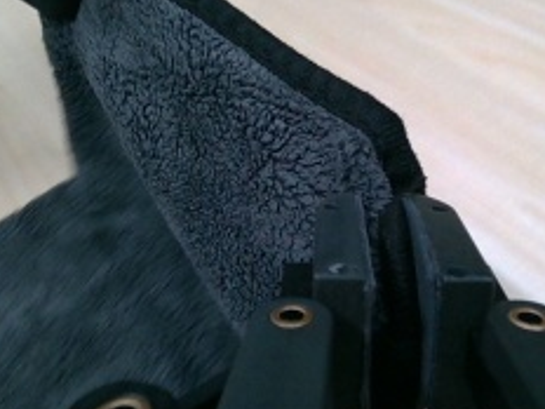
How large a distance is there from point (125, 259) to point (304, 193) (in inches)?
5.54

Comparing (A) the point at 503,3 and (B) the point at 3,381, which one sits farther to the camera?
(A) the point at 503,3

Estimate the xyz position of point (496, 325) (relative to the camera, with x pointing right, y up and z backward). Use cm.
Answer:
(3.0, -1.6, -6.4)

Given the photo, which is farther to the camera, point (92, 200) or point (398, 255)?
point (92, 200)

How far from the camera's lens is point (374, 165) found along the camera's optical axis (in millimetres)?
95

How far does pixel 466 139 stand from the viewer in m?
0.230

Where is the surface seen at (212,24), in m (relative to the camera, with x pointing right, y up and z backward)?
(-0.014, 0.044, -0.127)

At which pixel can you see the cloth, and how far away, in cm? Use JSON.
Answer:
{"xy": [221, 172], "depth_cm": 12.7}

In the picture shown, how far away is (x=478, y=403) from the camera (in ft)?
0.228

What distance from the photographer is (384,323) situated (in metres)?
0.084

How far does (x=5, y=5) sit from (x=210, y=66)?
13.31 inches

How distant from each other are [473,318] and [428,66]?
0.222 metres

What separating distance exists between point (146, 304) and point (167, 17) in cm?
11.4

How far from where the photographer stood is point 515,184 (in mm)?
210

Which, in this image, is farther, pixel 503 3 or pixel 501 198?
pixel 503 3

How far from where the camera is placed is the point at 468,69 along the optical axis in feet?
0.851

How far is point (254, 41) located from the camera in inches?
4.74

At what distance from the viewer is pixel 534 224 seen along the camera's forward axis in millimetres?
197
